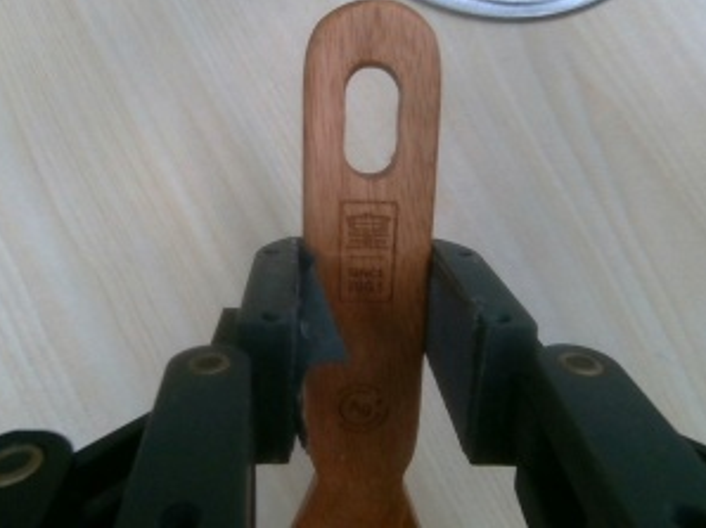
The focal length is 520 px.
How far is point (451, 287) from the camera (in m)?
0.084
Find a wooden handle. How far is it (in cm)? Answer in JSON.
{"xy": [368, 211], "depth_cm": 9.1}
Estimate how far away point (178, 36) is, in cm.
18.0
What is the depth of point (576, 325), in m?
0.175
